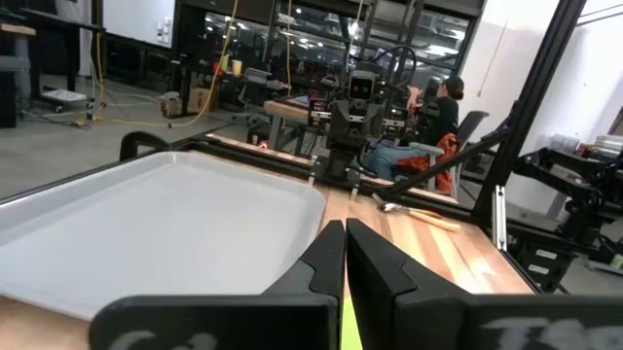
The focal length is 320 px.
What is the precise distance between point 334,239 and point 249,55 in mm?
4801

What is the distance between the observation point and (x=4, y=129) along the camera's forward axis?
107.90 inches

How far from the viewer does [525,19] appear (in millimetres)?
3984

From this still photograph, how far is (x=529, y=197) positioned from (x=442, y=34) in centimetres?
248.0

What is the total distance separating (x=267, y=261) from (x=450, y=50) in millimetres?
4844

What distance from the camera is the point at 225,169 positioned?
69.1 cm

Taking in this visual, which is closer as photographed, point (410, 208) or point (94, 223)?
point (94, 223)

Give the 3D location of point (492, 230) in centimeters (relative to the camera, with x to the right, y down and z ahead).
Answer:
(40.1, 12.0, 70.7)

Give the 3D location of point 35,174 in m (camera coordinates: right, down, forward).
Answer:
(-1.927, -0.023, 2.153)

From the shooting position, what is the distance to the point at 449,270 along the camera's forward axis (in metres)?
0.529

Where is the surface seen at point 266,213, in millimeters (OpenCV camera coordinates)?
(-86, 64, 565)

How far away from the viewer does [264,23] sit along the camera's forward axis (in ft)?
14.284

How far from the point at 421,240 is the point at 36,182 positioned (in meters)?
2.510

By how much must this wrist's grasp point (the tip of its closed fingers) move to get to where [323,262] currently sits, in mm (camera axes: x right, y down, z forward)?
(-8, 0, -37)

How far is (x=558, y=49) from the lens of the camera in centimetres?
66.0

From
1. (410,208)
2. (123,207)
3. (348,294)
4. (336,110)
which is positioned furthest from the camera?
(410,208)

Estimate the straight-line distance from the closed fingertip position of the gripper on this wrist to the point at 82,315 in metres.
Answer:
0.272

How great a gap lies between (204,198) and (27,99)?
3754 millimetres

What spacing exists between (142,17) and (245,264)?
16.393 ft

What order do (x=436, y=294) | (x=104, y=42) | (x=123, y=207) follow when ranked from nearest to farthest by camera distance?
(x=436, y=294) < (x=123, y=207) < (x=104, y=42)

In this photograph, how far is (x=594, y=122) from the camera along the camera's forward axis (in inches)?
136.33

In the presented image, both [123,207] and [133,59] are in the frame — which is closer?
[123,207]

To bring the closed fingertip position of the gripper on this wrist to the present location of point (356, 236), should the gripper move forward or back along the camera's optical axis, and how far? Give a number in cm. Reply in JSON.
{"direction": "back", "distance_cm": 2.1}

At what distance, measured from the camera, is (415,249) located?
0.574 meters

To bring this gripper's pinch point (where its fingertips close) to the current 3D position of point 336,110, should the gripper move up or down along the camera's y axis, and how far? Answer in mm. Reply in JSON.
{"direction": "up", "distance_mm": 144}

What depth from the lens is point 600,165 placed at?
750mm

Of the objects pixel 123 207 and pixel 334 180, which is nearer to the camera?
pixel 123 207
